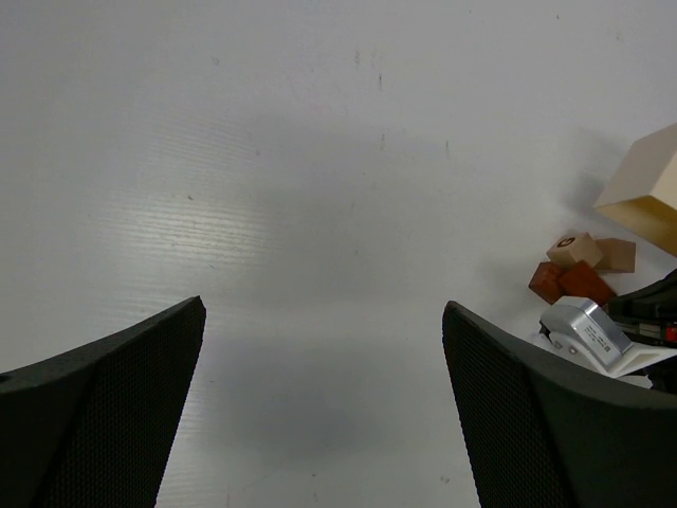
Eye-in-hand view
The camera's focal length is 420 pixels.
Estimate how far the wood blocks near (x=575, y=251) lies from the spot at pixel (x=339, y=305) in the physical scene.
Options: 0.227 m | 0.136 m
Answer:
0.227 m
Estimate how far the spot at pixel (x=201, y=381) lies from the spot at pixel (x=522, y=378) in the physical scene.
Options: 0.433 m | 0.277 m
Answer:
0.277 m
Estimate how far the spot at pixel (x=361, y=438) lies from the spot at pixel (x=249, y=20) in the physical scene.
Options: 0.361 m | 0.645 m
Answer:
0.361 m
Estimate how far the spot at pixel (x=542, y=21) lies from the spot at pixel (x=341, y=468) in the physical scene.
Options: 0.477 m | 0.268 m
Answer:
0.477 m
